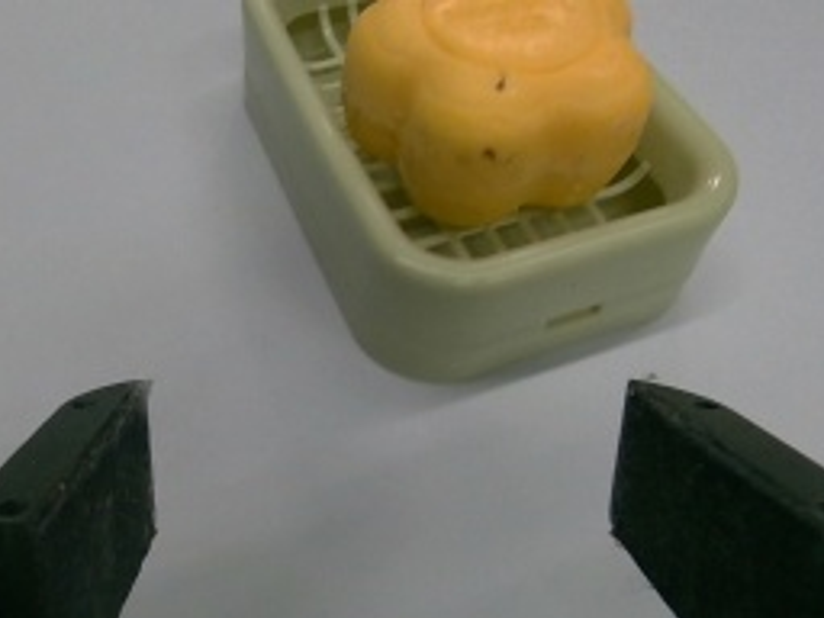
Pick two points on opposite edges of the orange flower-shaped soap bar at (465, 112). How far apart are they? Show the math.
Real size ≈ 6.2 cm
Edge pixels: (346, 112), (648, 112)
Size in the image = 648 − 346 = 302 px
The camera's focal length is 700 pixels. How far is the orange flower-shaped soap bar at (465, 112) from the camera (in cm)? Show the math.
Distance = focal length × real size / size in the image = 700 × 6.2 / 302 = 14.4 cm
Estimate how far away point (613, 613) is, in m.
0.133
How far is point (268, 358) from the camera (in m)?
0.162
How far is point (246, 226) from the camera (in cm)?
18.3
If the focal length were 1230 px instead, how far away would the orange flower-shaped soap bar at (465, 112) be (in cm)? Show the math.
Distance = focal length × real size / size in the image = 1230 × 6.2 / 302 = 25.3 cm
